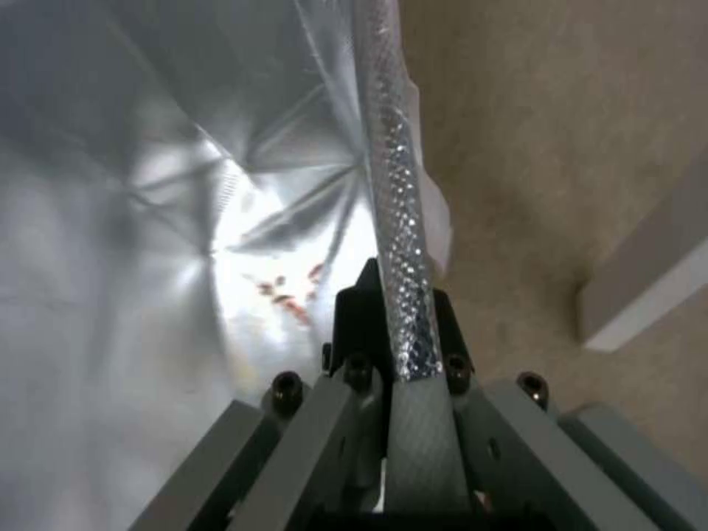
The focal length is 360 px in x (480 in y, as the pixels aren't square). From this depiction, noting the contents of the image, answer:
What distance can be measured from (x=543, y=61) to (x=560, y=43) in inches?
1.44

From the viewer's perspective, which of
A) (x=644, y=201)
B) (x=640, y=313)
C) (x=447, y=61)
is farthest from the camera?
(x=447, y=61)

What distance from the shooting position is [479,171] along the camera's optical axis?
0.399 m

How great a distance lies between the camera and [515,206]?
38.0cm

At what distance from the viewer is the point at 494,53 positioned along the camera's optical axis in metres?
0.462

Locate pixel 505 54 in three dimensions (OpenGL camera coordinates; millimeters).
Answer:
(195, 207, -459)

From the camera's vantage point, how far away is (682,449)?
28.8cm

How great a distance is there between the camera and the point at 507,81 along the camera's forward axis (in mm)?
442

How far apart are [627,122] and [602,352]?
217 mm

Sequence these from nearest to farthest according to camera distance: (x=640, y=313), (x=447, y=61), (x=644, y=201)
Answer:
(x=640, y=313) → (x=644, y=201) → (x=447, y=61)

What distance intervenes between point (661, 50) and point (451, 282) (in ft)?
1.166

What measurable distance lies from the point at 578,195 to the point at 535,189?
0.043 m

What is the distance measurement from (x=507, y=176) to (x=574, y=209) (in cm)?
7.2

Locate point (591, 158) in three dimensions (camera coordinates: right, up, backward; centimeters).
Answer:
(26.0, 9.0, -38.9)

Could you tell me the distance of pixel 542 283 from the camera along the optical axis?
348 mm

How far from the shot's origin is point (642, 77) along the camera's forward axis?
0.421 m

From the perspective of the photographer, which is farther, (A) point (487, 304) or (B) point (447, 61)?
(B) point (447, 61)

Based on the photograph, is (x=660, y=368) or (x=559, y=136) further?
(x=559, y=136)

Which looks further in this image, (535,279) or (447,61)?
(447,61)

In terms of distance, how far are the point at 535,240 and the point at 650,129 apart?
177mm

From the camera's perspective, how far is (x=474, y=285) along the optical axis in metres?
0.356

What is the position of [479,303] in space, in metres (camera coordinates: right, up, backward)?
(0.121, -0.026, -0.349)

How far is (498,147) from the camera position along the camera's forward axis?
1.337 feet
